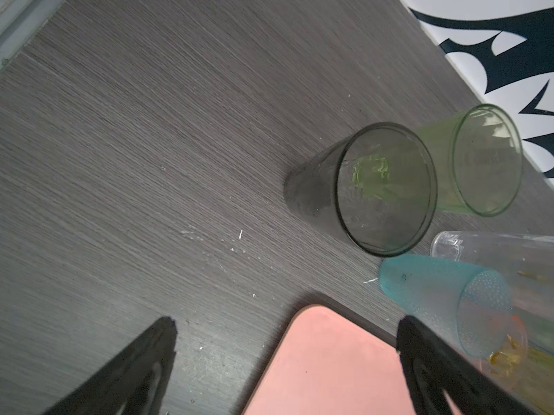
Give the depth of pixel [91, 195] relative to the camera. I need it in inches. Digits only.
8.8
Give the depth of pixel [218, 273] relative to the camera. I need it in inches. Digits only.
10.1
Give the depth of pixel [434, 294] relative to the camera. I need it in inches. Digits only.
9.0
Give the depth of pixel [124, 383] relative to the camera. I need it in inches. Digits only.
2.8
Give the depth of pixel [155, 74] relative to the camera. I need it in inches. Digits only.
9.1
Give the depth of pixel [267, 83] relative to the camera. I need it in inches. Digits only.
10.4
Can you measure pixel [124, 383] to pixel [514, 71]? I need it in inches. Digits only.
21.7
